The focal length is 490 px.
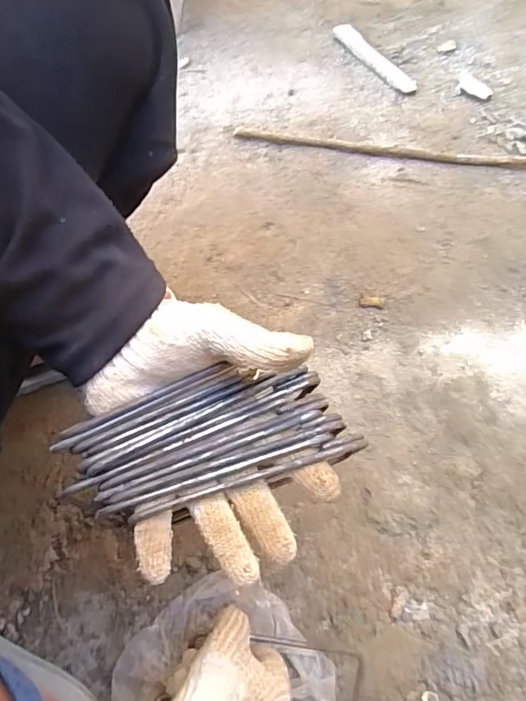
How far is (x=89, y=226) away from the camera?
280 millimetres

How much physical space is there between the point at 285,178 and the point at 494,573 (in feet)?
1.64

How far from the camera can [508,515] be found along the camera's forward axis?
50.9 cm

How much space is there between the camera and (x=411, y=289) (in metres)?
0.58

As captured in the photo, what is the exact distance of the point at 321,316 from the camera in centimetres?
56.9

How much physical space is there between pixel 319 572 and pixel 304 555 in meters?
0.02

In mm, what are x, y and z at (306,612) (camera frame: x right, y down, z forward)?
(40, 247, 473)

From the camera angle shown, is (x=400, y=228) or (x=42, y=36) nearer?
(x=42, y=36)

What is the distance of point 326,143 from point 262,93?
121 millimetres

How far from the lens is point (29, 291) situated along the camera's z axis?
257 millimetres

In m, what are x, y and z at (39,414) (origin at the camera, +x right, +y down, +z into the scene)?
(-0.233, 0.065, 0.505)

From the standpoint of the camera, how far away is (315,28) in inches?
27.34

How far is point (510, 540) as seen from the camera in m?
0.50

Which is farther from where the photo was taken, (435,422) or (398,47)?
(398,47)

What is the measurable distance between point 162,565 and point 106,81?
0.950 ft

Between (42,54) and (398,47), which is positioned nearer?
(42,54)

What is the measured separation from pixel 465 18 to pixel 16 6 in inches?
25.82

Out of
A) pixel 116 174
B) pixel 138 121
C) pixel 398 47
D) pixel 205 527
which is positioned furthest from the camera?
pixel 398 47

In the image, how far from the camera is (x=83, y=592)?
0.47m

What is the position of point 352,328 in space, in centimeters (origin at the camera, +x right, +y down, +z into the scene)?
(10.1, -2.6, 56.1)

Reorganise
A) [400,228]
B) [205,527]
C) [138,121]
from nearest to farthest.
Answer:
[205,527]
[138,121]
[400,228]

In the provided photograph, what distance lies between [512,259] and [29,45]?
54.2cm

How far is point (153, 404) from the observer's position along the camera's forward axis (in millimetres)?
283
